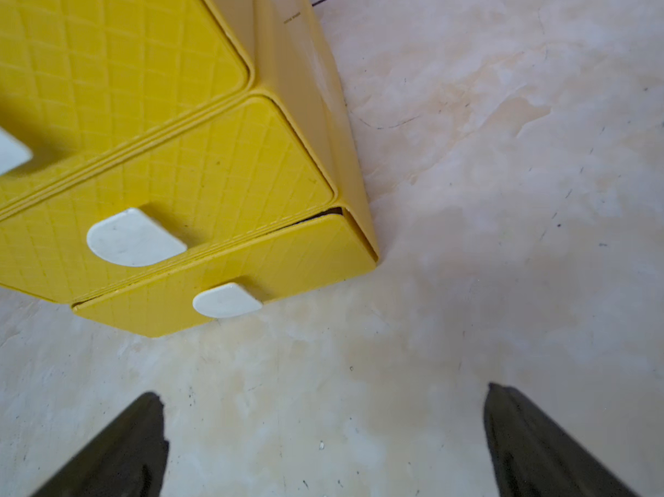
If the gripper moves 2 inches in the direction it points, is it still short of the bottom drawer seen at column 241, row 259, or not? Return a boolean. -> True
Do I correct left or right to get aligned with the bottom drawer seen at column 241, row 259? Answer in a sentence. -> The side of the gripper that the bottom drawer seen at column 241, row 259 is on is the left.
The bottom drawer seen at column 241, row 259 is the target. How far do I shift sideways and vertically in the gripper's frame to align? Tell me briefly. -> Shift 2.0 inches to the left and 1.2 inches down.
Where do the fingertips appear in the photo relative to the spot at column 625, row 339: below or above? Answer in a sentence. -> In the photo, the fingertips are below the spot at column 625, row 339.
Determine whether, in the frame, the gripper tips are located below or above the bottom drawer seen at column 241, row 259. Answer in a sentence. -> The gripper tips appear below the bottom drawer seen at column 241, row 259 in the frame.
